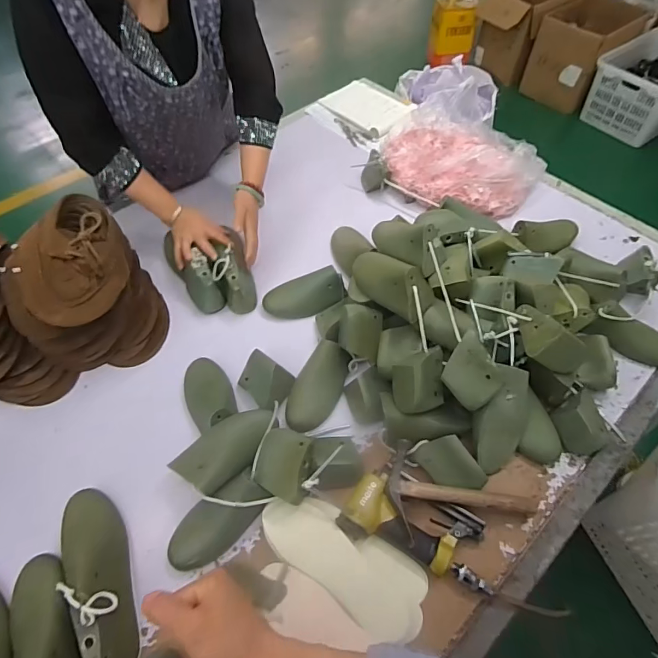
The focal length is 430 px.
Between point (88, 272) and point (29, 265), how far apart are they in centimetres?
8.4

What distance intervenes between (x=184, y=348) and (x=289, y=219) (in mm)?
470

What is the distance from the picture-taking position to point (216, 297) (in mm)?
880

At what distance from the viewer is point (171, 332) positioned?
0.880 meters

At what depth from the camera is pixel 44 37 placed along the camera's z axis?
731 millimetres

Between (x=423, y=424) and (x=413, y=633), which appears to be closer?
(x=413, y=633)

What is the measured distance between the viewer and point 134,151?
35.59 inches

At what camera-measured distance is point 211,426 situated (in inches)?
27.89

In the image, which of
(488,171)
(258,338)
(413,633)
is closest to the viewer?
(413,633)

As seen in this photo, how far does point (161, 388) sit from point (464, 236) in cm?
65.6

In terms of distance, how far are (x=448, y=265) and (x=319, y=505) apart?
471 mm

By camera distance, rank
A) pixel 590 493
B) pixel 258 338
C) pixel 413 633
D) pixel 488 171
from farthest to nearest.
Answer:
1. pixel 488 171
2. pixel 258 338
3. pixel 590 493
4. pixel 413 633

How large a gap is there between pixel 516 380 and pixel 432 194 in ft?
1.749

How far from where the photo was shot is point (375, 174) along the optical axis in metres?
1.056

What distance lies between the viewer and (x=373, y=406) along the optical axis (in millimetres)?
731

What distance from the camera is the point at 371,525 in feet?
2.102

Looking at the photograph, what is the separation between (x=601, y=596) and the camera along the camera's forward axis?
121.2cm

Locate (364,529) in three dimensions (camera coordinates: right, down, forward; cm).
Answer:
(5.3, 29.7, 63.9)

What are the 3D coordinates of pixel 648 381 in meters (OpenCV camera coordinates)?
(0.594, 0.097, 0.805)

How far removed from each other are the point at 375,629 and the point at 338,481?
198mm

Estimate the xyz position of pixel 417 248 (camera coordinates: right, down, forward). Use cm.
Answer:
(15.8, -14.4, 77.5)

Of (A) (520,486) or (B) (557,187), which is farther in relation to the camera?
(B) (557,187)
